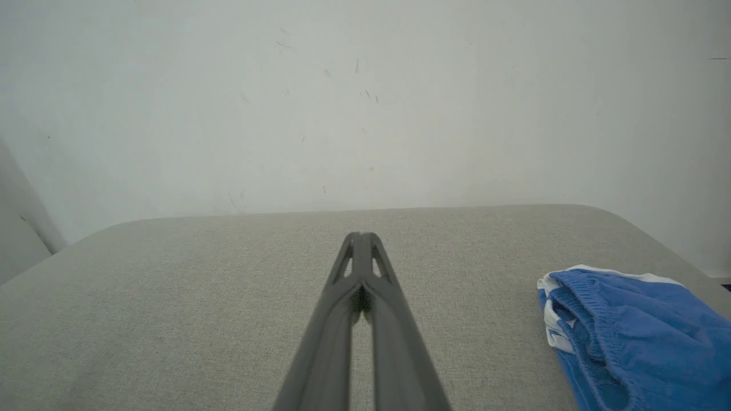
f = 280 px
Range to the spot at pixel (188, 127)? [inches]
Looks like 26.9 in.
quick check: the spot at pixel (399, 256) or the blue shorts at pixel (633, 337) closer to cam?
The blue shorts at pixel (633, 337), I think.
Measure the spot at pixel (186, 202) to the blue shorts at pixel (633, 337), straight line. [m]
It comes to 0.921 m.
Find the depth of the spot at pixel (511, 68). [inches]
It's roughly 20.9 in from the lens.
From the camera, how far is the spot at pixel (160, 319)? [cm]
30.8 cm, roughly.
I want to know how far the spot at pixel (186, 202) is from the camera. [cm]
It's roughly 79.0 cm from the lens.
